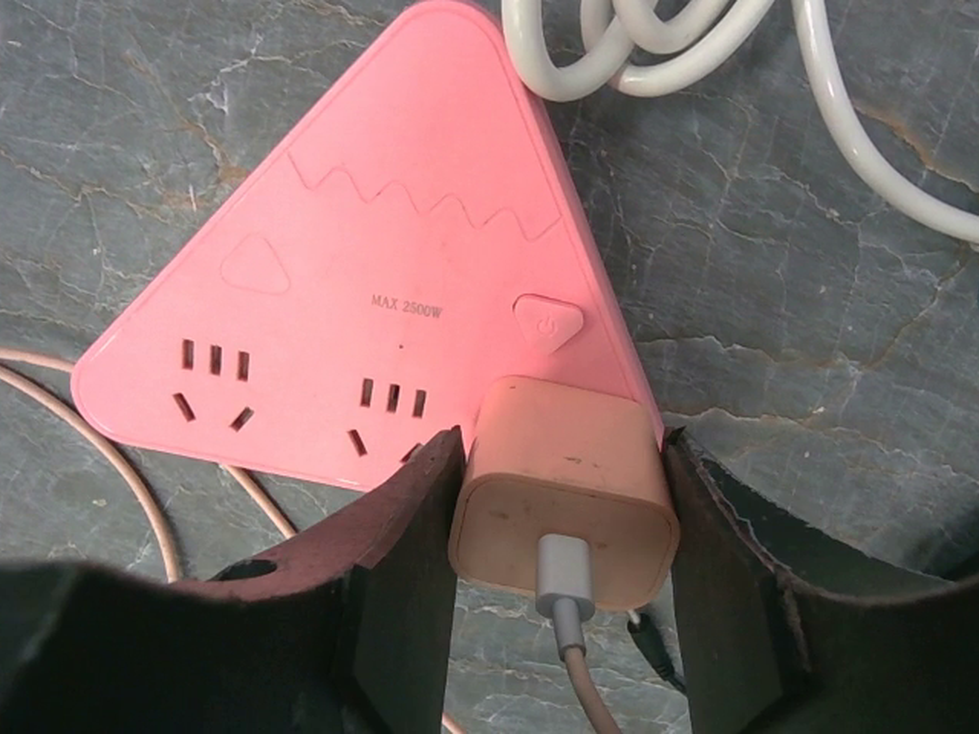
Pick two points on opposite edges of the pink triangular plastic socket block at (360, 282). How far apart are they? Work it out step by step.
Real size ≈ 12.9 cm
Opposite edges: (73, 390), (579, 201)
Size in the image = √((579 - 73)² + (390 - 201)²) = 540 px
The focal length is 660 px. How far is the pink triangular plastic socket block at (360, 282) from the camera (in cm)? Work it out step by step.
Depth = focal length · real size / size in the image = 660 · 12.9 / 540 = 15.8 cm
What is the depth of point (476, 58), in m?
0.13
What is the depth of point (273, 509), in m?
0.20
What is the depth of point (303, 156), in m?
0.14
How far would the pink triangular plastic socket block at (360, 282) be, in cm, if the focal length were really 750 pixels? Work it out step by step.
Depth = focal length · real size / size in the image = 750 · 12.9 / 540 = 17.9 cm
